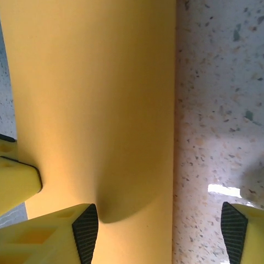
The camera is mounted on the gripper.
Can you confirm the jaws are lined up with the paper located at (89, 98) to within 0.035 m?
no
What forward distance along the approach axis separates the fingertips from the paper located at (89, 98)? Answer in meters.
0.010 m along the approach axis.
